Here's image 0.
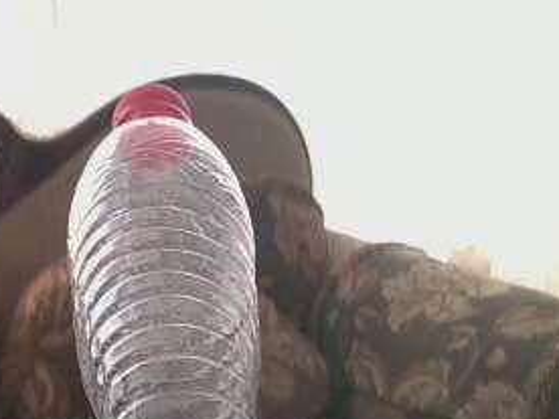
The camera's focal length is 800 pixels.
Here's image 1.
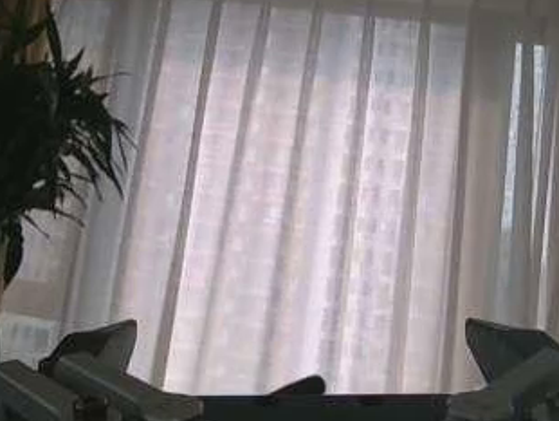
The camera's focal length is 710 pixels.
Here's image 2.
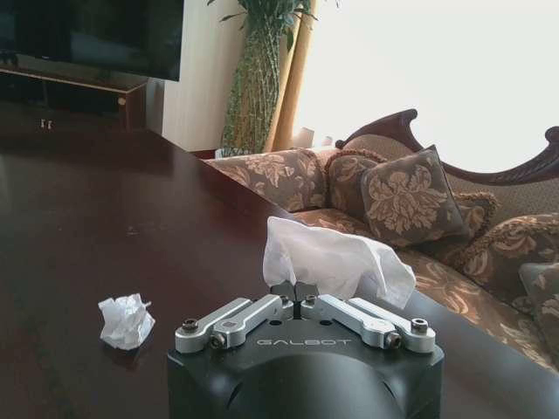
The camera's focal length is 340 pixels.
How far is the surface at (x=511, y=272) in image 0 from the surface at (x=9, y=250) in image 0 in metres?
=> 1.56 m
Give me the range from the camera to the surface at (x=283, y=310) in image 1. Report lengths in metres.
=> 2.43 m
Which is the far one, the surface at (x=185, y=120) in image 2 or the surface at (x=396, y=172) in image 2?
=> The surface at (x=185, y=120) in image 2
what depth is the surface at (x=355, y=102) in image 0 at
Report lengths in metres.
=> 2.08 m
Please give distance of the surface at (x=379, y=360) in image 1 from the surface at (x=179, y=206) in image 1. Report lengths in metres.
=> 0.86 m
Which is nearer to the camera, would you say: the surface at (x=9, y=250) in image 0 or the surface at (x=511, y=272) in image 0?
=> The surface at (x=9, y=250) in image 0
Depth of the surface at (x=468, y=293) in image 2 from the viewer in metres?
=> 1.12 m
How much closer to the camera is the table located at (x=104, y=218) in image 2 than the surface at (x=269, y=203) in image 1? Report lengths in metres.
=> 2.04 m
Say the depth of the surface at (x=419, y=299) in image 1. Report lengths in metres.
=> 2.41 m
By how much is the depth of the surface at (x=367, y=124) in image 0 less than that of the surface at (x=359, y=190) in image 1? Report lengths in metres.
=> 0.37 m
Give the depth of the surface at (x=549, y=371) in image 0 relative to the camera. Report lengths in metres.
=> 1.27 m
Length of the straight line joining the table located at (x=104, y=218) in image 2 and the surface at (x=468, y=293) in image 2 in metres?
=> 1.13 m
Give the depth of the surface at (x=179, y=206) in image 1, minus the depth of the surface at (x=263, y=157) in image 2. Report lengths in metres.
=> 1.03 m
